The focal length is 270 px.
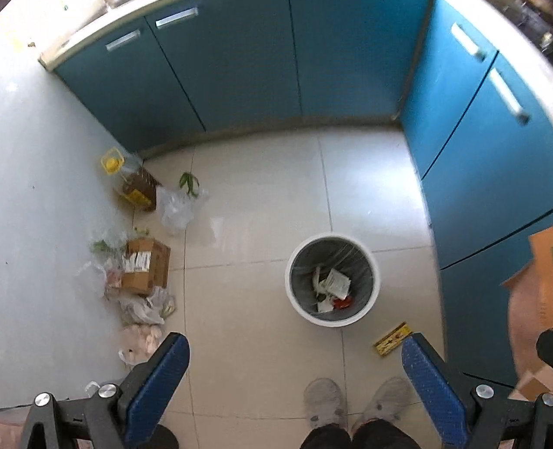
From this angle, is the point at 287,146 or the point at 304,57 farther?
the point at 287,146

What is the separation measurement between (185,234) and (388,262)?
31.29 inches

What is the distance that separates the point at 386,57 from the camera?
2.279 feet

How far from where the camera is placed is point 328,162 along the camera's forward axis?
104.8cm

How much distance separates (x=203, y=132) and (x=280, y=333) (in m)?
0.871

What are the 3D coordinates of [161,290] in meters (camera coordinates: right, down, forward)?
(-0.436, 0.237, 0.907)

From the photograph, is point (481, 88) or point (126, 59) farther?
point (126, 59)

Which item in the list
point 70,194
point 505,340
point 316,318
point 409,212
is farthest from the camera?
point 409,212

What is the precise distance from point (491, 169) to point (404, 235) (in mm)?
489

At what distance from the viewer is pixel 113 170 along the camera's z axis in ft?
2.801

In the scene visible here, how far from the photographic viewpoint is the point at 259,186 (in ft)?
3.471

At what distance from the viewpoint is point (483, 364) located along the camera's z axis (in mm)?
438

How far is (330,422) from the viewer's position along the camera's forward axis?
2.080ft

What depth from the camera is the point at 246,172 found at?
3.580 ft

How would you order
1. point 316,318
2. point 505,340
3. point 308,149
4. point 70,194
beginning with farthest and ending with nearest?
1. point 308,149
2. point 70,194
3. point 316,318
4. point 505,340

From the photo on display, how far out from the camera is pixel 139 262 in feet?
2.850

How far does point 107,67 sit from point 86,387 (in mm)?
1061

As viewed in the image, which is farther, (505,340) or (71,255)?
(71,255)

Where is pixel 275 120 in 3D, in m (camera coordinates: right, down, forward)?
(-0.006, -0.436, 1.039)

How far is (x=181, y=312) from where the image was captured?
92.4 centimetres

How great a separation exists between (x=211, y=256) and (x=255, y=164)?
422 mm

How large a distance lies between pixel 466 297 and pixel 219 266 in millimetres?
837

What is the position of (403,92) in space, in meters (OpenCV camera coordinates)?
(0.477, -0.527, 0.848)
